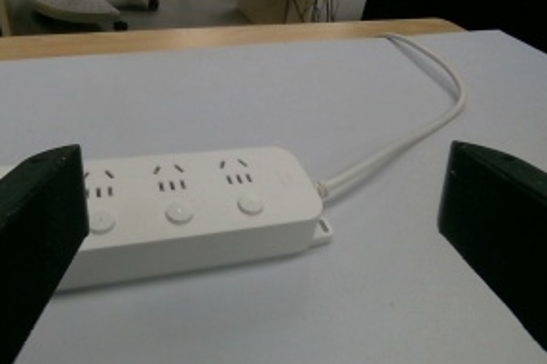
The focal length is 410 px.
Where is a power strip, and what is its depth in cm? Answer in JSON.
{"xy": [194, 211], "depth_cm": 23.0}
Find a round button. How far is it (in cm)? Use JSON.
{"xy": [101, 220], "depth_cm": 21.4}
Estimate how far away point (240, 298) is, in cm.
22.5
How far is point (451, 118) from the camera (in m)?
0.404
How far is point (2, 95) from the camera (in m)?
0.344
